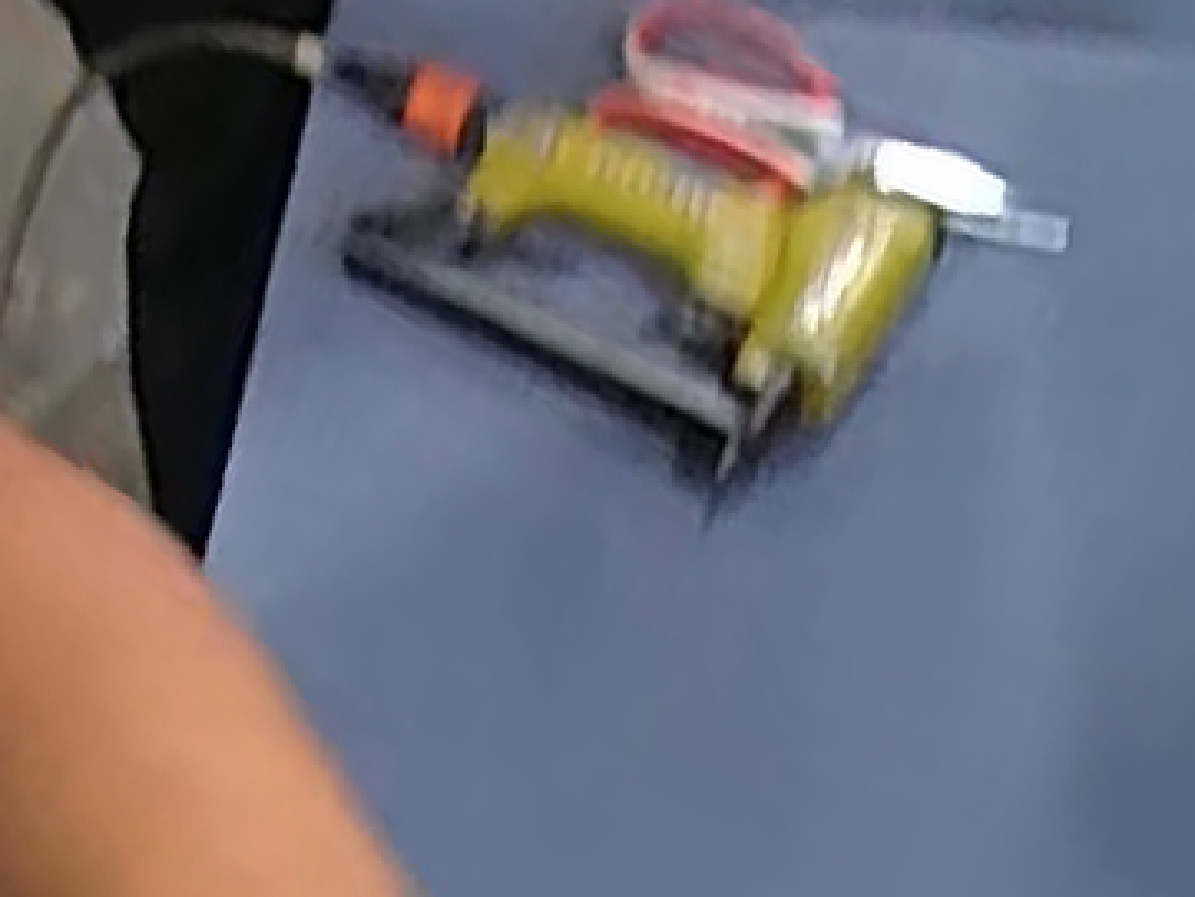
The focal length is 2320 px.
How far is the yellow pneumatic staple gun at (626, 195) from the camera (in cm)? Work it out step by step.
Endpoints: (333, 77), (908, 313)
Physical size ≈ 23.9 cm
Size in the image = sqrt((908 - 333)^2 + (313 - 77)^2) = 622 px
Depth = focal length * physical size / size in the image = 2320 * 23.9 / 622 = 89.1 cm
